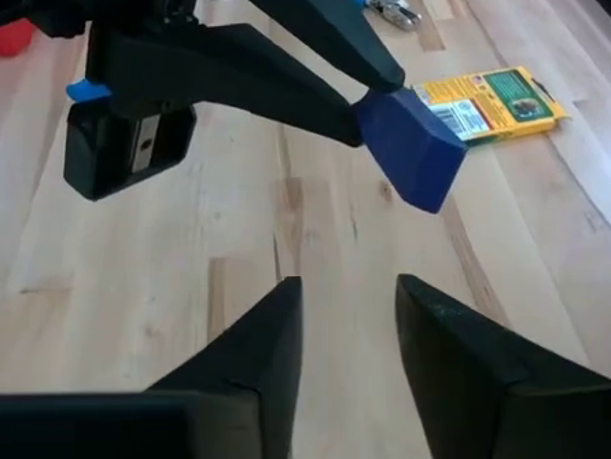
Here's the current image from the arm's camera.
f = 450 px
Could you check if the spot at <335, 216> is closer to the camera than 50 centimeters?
yes
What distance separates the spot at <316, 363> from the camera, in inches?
10.3 inches
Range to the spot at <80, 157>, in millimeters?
165 millimeters
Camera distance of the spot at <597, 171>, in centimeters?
33.6 centimeters
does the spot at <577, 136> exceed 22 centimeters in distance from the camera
yes
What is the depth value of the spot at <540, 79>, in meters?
0.401 meters
